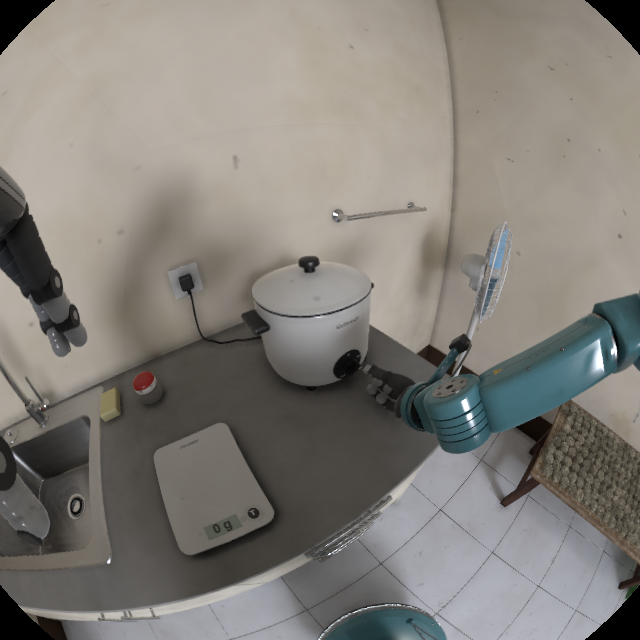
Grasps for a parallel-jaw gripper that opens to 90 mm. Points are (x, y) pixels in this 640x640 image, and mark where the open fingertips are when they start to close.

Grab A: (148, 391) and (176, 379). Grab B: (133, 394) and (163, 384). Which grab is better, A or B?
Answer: B

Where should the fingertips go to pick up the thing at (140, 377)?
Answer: [[135, 397], [160, 378]]

